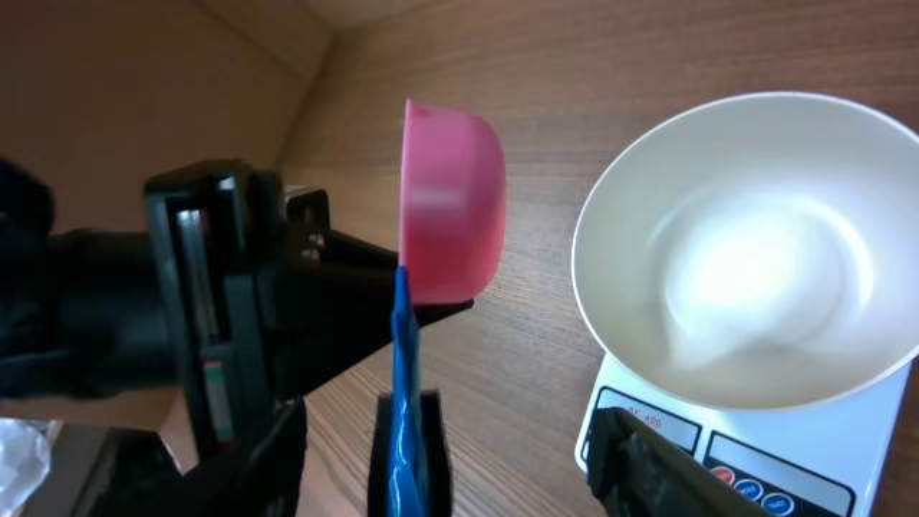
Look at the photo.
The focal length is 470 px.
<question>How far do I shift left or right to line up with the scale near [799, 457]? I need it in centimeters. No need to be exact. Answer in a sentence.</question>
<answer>The lateral shift required before the jaws line up with the scale near [799, 457] is 19 cm right.</answer>
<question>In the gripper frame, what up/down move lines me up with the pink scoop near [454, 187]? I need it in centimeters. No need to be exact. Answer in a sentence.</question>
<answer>The TCP, moving up or down in the gripper's frame to center on the pink scoop near [454, 187], needs to go 3 cm up.</answer>
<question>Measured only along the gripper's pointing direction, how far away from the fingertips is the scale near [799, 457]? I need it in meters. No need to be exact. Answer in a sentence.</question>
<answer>The forward offset of the scale near [799, 457] from the gripper's fingertips along the gripper's axis is 0.11 m.</answer>
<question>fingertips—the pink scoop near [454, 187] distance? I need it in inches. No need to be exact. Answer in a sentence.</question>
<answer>Distance from the claw tips to the pink scoop near [454, 187] is estimated at 3 in.</answer>
